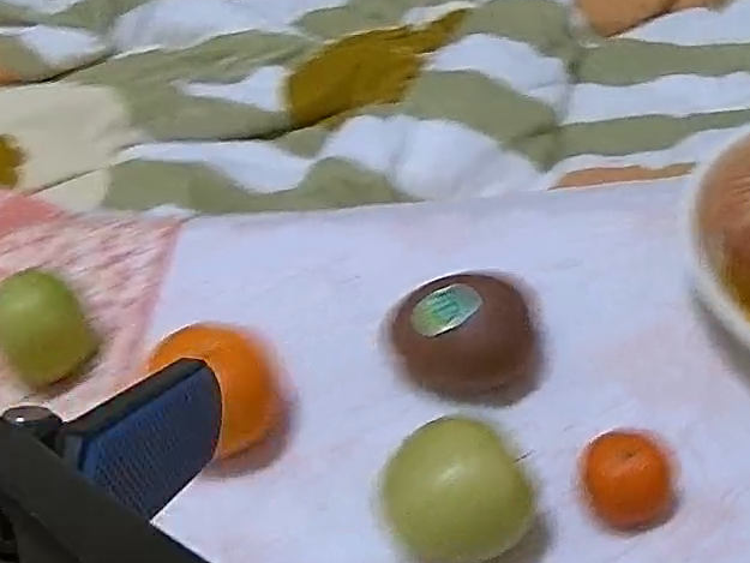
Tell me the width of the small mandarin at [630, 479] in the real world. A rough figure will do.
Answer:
Roughly 3 cm.
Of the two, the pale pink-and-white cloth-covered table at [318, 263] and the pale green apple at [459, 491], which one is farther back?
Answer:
The pale pink-and-white cloth-covered table is further away.
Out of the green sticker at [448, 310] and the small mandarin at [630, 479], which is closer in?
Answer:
The small mandarin sits closer.
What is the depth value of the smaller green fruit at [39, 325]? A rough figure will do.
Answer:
35 cm or so.
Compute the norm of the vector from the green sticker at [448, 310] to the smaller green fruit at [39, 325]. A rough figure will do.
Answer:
My estimate is 19 cm.
